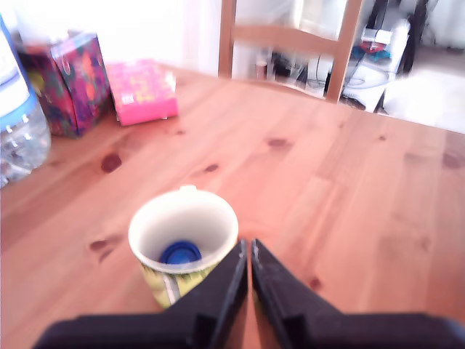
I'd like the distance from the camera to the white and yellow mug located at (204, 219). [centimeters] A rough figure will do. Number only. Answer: 29
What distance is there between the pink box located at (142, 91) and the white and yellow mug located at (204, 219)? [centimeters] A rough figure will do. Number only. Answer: 30
